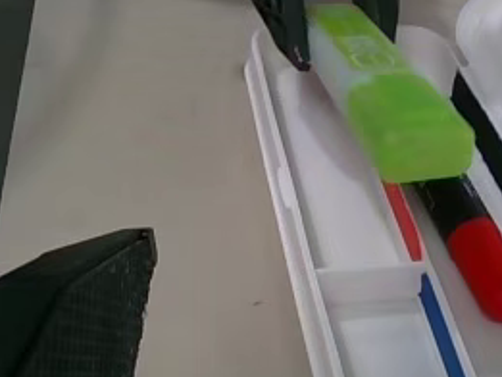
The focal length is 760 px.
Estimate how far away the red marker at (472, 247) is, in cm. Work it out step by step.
True size ≈ 1.6 cm
Edge pixels: (454, 258), (499, 233)
Apparent size = sqrt((499 - 454)^2 + (258 - 233)^2) = 51 px
Distance from the camera = focal length * true size / apparent size = 760 * 1.6 / 51 = 23.8 cm
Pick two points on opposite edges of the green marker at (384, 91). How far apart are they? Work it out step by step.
True size ≈ 2.6 cm
Edge pixels: (348, 122), (412, 70)
Apparent size = sqrt((412 - 348)^2 + (122 - 70)^2) = 82 px
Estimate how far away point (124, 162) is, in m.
0.270
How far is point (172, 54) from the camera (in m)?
0.320
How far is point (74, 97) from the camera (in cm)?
29.2
